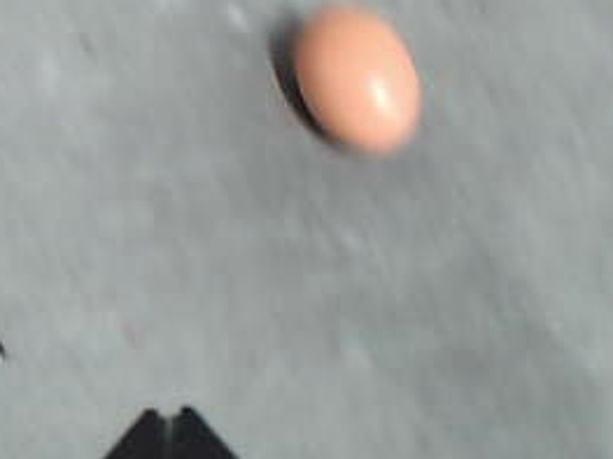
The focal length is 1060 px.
The egg lies at roughly sixteen inches from the camera.
The egg is roughly two inches across.
